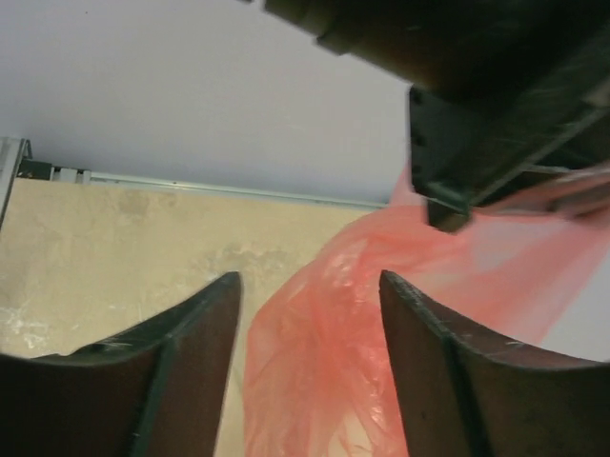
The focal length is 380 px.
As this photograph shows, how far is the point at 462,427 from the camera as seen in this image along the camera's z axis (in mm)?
69

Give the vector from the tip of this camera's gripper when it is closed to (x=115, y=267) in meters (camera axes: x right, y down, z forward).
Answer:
(-0.259, 0.026, 0.344)

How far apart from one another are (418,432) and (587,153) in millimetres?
99

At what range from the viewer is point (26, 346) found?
40.3cm

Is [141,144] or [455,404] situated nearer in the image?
[455,404]

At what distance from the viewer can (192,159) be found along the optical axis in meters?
0.642

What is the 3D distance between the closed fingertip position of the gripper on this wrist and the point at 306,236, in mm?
516

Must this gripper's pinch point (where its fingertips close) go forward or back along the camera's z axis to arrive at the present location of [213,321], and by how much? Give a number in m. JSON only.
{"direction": "back", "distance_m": 0.039}

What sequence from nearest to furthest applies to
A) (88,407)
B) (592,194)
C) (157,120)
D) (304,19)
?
(88,407) < (304,19) < (592,194) < (157,120)

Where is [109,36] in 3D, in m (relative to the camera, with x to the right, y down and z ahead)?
(-0.250, -0.243, 0.455)

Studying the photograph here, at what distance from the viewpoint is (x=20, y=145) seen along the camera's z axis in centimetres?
54.0

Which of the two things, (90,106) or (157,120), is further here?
(157,120)

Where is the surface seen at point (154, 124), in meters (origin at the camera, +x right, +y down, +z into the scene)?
(-0.241, -0.168, 0.568)

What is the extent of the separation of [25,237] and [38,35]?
244mm

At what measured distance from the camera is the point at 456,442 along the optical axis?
7.4cm

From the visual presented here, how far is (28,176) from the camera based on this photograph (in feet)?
1.743

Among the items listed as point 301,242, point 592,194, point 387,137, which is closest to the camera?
point 592,194

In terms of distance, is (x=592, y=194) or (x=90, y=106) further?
(x=90, y=106)

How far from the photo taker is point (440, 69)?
0.084 metres

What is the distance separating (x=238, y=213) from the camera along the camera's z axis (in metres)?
0.635

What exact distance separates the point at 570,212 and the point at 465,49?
9.5cm

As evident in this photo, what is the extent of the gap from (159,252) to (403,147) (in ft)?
1.603

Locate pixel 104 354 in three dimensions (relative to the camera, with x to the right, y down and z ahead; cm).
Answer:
(-3.8, 2.2, 6.8)

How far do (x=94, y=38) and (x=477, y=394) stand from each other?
0.557m

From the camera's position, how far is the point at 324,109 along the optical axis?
618mm

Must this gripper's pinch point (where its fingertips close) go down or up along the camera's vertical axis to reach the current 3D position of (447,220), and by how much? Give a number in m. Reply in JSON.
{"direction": "up", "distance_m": 0.022}

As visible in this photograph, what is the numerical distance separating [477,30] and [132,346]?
95mm
